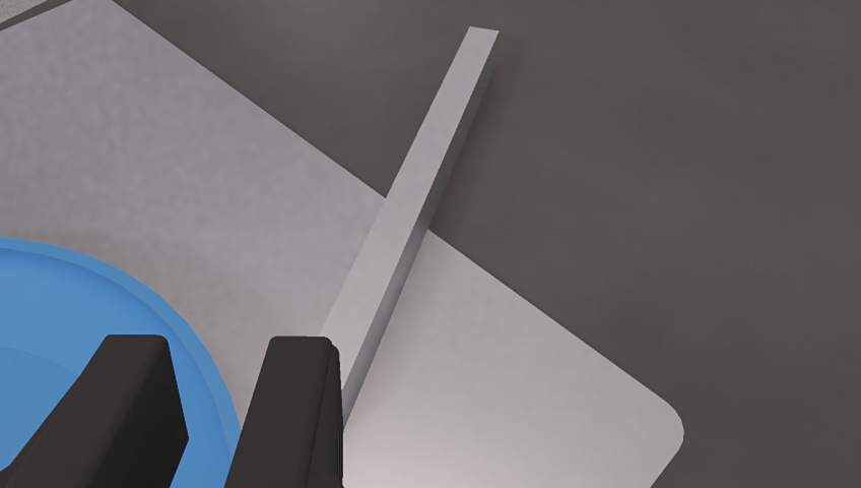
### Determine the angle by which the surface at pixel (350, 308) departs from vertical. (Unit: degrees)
90

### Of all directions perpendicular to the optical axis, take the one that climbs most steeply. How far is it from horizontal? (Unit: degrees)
40

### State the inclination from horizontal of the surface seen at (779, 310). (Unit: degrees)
0

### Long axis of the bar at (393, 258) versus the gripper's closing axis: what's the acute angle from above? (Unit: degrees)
72

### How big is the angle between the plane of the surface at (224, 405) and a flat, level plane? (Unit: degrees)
0

